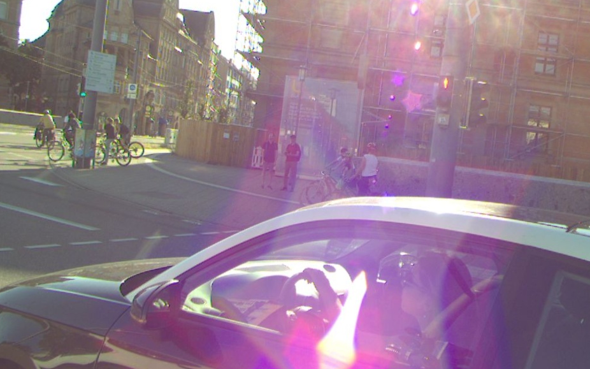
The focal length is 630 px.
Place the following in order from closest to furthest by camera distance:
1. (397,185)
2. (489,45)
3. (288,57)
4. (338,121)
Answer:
(397,185) → (338,121) → (489,45) → (288,57)

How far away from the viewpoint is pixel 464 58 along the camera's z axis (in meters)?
10.7

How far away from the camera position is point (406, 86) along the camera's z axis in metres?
34.1

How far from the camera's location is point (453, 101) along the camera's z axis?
10687 millimetres

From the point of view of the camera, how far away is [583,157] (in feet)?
112

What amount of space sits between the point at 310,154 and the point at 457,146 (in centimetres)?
1593

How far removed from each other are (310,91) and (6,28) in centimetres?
7035

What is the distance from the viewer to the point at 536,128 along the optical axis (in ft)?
109

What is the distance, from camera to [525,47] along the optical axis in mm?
34115

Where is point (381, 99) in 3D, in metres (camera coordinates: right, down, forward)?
(4.82, -4.55, 34.30)

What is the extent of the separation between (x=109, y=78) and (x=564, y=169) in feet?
71.4

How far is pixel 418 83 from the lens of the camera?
3391 centimetres

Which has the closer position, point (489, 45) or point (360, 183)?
point (360, 183)

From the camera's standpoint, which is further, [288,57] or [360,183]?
[288,57]

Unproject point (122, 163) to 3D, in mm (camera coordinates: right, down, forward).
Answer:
(-6302, -778, 24451)

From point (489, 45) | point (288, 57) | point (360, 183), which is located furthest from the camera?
point (288, 57)

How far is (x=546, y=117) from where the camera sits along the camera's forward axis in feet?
114

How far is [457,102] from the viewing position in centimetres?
1064

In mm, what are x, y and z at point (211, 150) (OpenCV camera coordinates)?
(-4036, -1655, 32156)

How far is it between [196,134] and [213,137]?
6.14ft

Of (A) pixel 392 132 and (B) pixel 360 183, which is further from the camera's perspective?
(A) pixel 392 132

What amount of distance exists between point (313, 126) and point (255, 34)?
14.9 m

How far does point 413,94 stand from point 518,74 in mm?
6316
